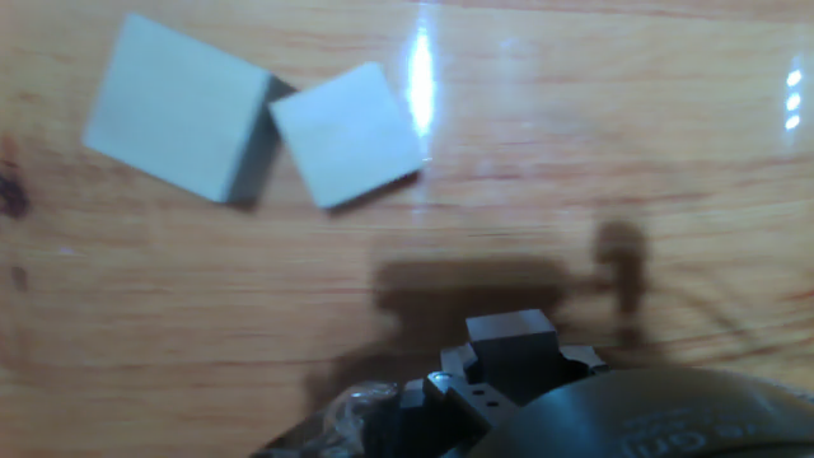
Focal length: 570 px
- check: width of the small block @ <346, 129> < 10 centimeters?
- yes
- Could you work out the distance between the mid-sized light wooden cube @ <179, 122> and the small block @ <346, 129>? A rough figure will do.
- about 7 centimeters
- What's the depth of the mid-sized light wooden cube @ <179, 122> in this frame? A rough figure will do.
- about 24 centimeters
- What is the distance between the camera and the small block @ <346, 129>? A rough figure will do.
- about 25 centimeters
